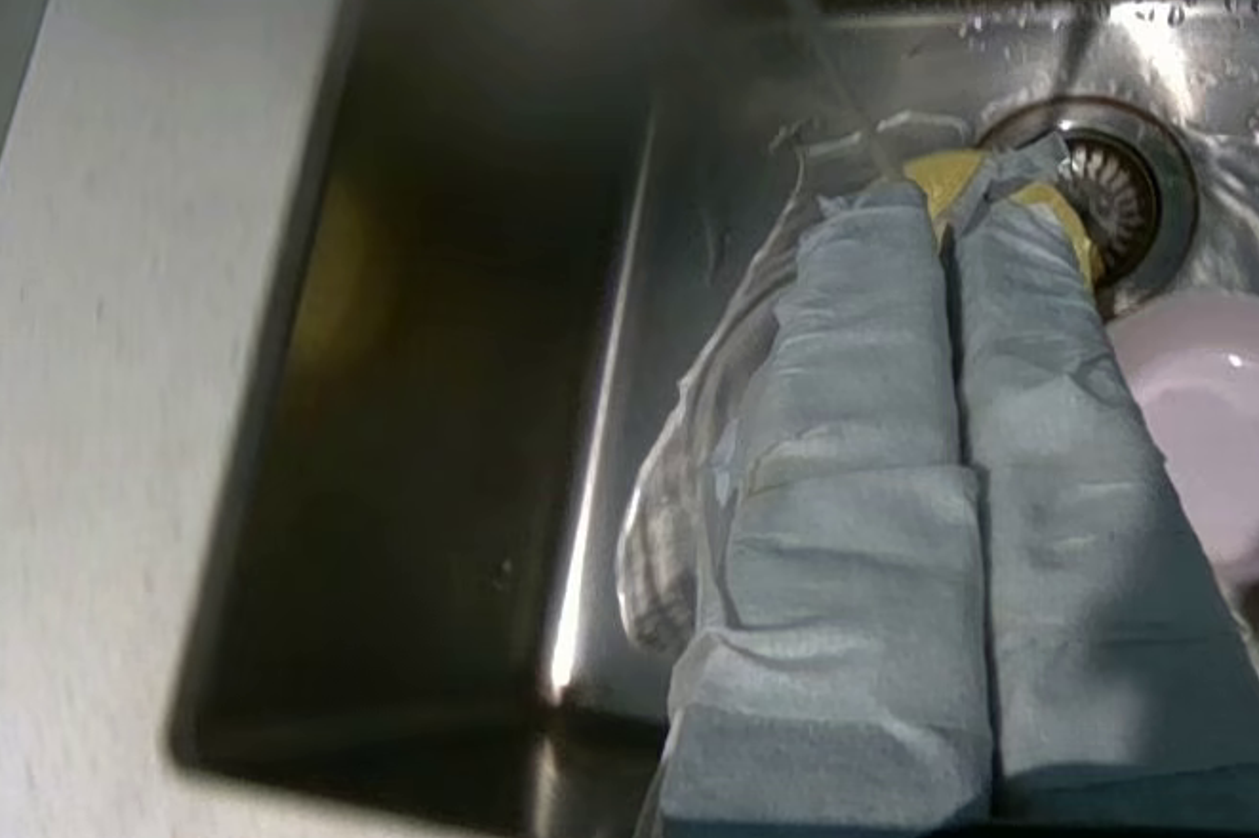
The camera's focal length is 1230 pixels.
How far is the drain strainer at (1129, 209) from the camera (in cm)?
60.1
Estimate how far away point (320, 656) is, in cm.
45.7
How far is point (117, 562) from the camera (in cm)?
43.1
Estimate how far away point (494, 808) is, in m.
0.404
